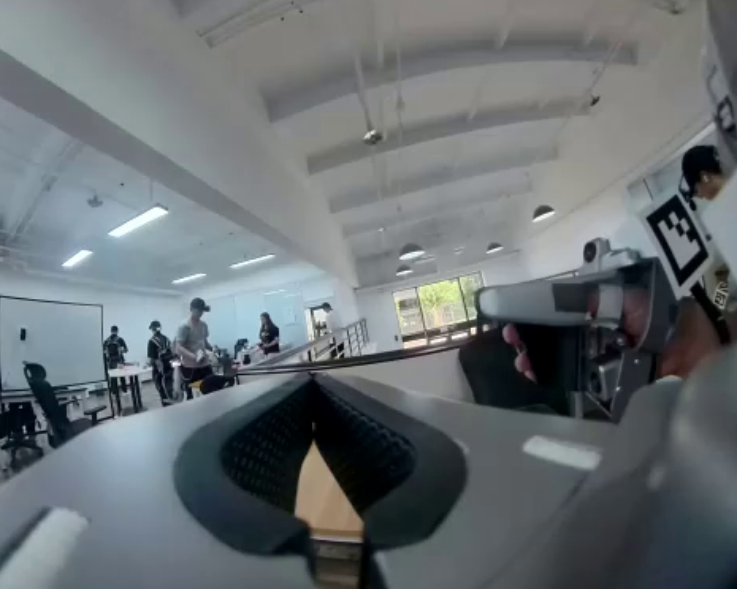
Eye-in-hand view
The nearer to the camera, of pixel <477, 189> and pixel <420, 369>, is pixel <420, 369>.
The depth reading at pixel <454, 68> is 6.8 feet.
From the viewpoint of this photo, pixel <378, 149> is 11.8 feet away.
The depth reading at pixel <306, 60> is 5.7 feet.
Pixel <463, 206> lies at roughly 20.2 feet from the camera.
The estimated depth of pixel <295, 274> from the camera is 21.1 feet.
